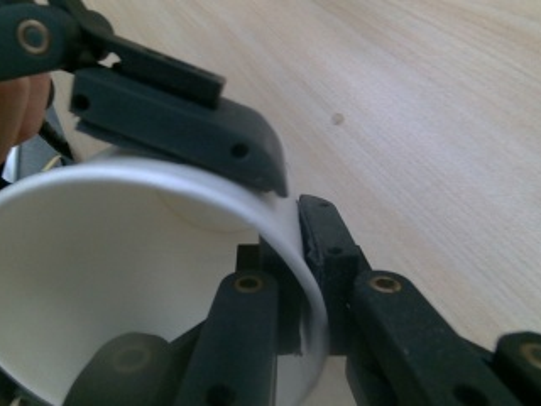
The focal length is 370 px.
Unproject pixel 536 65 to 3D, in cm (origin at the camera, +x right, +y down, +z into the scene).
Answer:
(10.3, -5.4, 14.5)

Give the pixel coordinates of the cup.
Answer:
[98,279]

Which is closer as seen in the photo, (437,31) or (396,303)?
(396,303)

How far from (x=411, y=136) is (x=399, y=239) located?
45 millimetres

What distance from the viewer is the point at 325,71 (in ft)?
0.62

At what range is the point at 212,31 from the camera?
0.785ft

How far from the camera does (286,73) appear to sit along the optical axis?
0.658 feet

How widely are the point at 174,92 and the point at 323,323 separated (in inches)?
2.29

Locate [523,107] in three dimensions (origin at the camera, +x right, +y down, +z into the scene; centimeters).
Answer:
(9.7, -3.7, 14.3)

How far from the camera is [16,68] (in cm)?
6.8

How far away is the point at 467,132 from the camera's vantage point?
0.15 meters

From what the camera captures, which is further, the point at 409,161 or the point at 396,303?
the point at 409,161

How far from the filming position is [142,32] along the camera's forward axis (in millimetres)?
276

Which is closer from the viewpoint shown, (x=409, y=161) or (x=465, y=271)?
(x=465, y=271)

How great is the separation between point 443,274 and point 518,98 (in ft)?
0.24

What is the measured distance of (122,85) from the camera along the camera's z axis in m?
0.07

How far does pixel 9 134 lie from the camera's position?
0.11m

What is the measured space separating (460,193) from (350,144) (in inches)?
2.02
